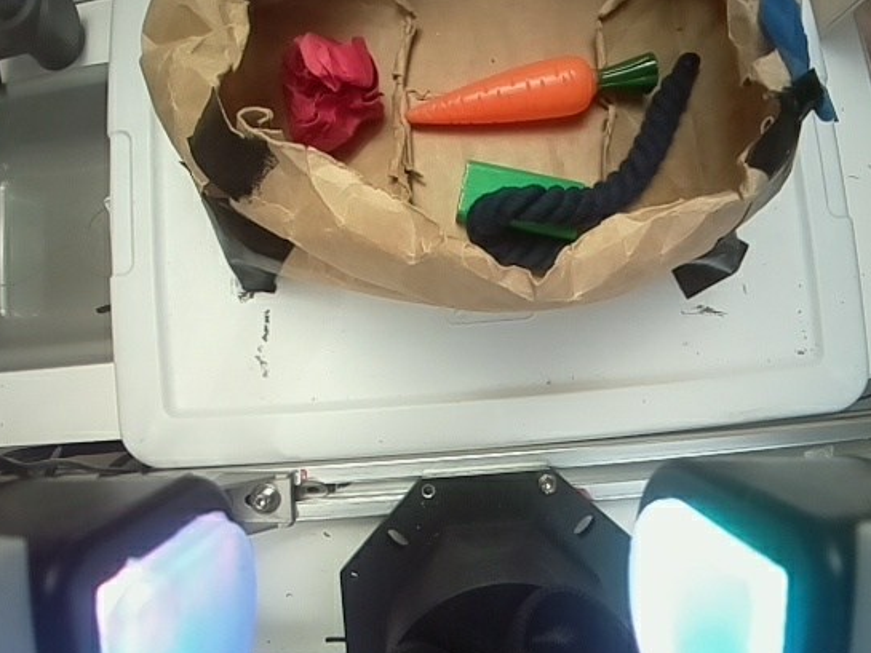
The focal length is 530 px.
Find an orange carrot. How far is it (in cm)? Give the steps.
Pixel: (550, 88)
Endpoints: (408, 112), (596, 81)
Span in the image = sqrt((596 - 408)**2 + (112 - 81)**2) = 191 px
True span ~ 9.7 cm
Distance from the camera = focal length * true span / span in the image = 530 * 9.7 / 191 = 26.9 cm
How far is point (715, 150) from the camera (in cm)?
27.7
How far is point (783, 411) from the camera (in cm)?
27.7
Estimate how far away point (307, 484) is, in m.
0.28
